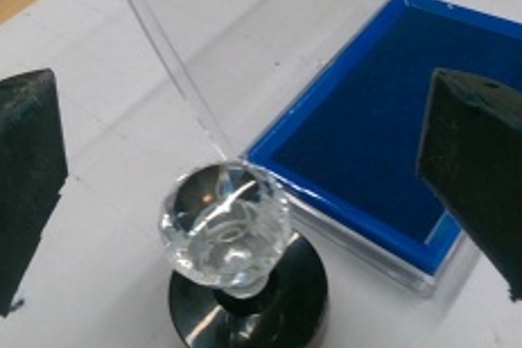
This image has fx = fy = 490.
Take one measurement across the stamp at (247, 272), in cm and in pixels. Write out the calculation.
True size ≈ 5.1 cm
Endpoints: (171, 310), (308, 242)
Apparent size = sqrt((308 - 171)^2 + (310 - 242)^2) = 153 px
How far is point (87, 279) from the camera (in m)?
0.197
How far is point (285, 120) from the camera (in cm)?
21.1
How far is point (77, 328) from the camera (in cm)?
18.5
